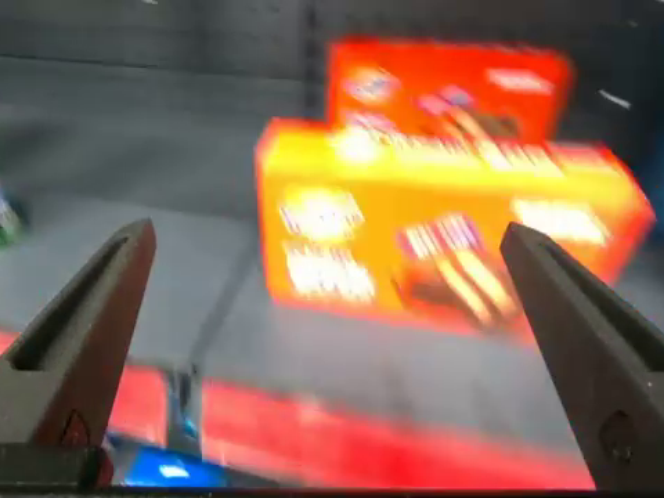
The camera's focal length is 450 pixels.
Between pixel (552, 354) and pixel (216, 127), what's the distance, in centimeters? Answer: 44.6 cm
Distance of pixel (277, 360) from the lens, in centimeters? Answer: 26.7 cm
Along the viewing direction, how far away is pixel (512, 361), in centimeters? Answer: 28.0 cm
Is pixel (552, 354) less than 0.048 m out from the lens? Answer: no
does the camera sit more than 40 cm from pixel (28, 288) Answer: no
